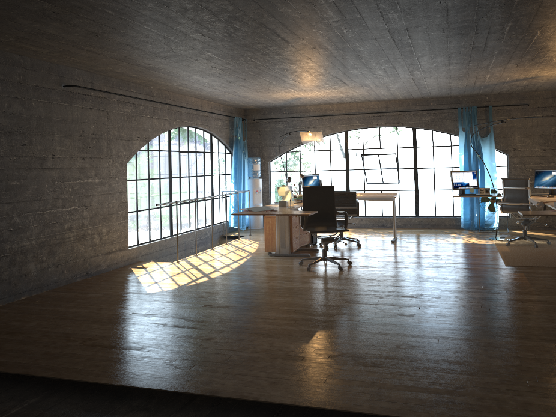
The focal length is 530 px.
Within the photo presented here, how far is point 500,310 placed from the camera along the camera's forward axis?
4650 mm

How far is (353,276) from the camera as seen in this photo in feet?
20.4

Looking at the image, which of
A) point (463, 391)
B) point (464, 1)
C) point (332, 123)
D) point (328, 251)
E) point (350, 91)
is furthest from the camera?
point (332, 123)

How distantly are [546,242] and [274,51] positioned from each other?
5364 mm

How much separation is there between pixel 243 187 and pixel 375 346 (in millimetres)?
7030

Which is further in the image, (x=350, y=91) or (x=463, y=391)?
(x=350, y=91)

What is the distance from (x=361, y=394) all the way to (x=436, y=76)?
556 cm

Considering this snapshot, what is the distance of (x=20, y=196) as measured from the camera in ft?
18.1

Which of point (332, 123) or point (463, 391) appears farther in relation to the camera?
point (332, 123)

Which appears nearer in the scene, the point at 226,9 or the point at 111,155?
the point at 226,9

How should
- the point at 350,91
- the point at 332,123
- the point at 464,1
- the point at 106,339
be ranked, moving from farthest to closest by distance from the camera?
the point at 332,123, the point at 350,91, the point at 106,339, the point at 464,1

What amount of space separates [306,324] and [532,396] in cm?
184

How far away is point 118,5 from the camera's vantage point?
3820mm

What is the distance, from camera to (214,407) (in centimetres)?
320

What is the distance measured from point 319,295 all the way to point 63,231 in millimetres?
3018

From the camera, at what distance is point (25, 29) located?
14.5 feet

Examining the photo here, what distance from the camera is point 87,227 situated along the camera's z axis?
258 inches

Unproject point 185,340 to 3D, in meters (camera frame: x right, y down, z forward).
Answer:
(-0.69, 0.98, 4.14)

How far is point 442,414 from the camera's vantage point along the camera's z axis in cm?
284

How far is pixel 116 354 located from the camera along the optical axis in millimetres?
3888

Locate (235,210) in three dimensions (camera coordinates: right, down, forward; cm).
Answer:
(-84, 3, 1042)

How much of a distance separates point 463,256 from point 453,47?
2.97 metres

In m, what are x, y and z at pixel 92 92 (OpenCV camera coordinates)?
(-2.31, -1.44, 6.54)
